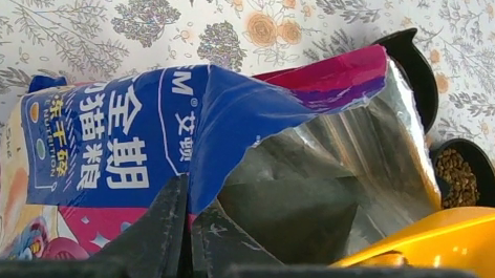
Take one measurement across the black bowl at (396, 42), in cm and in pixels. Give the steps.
True size: about 11.0 cm
Opposite edges: (393, 34), (438, 109)
Size in the image = sqrt((438 - 393)^2 + (109 - 34)^2) = 87 px
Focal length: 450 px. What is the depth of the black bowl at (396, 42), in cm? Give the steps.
Depth = focal length * true size / size in the image = 450 * 11.0 / 87 = 56.9 cm
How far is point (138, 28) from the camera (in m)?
0.461
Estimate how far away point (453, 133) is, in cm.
63.6
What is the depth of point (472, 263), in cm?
16.5
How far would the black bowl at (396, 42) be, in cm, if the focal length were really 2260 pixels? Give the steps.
Depth = focal length * true size / size in the image = 2260 * 11.0 / 87 = 285.7 cm
